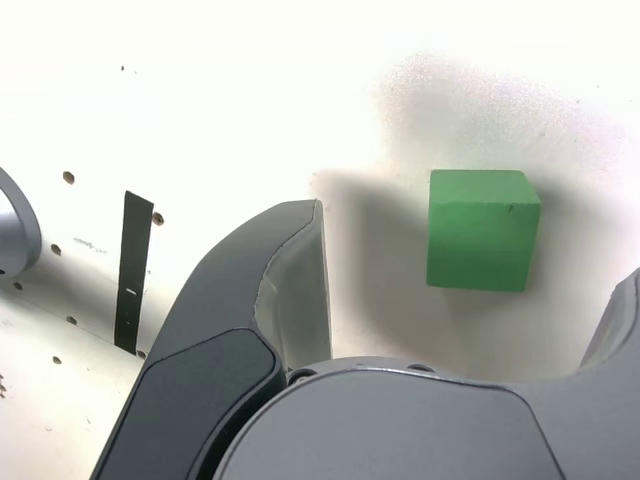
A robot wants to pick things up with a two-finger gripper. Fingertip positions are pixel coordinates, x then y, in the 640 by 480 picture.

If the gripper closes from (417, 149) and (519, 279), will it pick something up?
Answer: Yes

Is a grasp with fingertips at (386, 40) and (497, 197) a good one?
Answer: No

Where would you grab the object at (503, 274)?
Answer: [[404, 215], [546, 219]]

